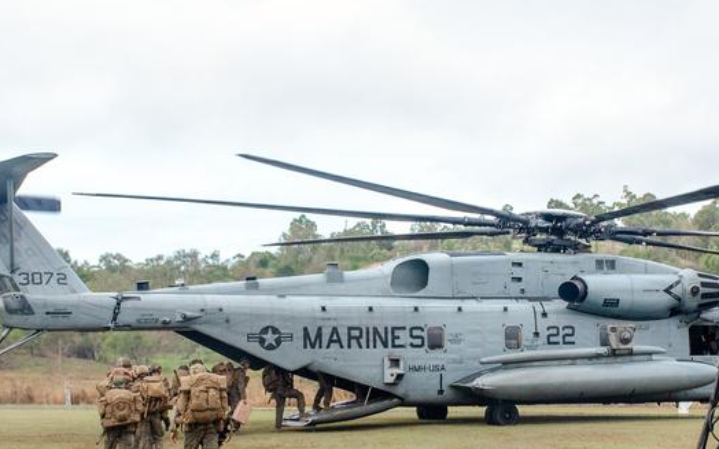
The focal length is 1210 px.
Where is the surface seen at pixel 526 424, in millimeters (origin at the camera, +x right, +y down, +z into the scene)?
(3353, 4029, 24137)

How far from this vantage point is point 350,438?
2119 centimetres

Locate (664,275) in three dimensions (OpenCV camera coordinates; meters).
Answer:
(6.25, 1.04, 24.62)

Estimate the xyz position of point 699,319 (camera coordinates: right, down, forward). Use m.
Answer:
(7.11, 1.98, 25.12)

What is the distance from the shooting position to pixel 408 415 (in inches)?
1150

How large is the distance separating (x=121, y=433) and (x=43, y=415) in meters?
14.1

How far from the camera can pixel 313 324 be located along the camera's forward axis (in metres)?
22.9

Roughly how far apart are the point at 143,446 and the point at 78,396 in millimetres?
22248

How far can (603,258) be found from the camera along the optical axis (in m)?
24.7

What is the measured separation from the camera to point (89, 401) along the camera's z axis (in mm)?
37759

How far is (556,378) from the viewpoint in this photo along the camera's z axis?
77.0 ft

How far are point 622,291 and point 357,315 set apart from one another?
17.6 ft

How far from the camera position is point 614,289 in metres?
24.0

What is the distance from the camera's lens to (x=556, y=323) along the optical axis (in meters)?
24.2

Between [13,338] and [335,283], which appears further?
[13,338]

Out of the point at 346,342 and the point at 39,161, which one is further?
the point at 346,342

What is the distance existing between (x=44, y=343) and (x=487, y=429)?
42501mm

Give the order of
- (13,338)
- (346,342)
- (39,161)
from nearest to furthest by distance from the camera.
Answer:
(39,161), (346,342), (13,338)

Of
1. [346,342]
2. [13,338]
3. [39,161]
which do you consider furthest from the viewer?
[13,338]

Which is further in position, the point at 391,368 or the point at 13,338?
the point at 13,338

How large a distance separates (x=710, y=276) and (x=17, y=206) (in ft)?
45.3

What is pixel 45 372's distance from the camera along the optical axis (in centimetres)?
5535

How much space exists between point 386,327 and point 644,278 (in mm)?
5424
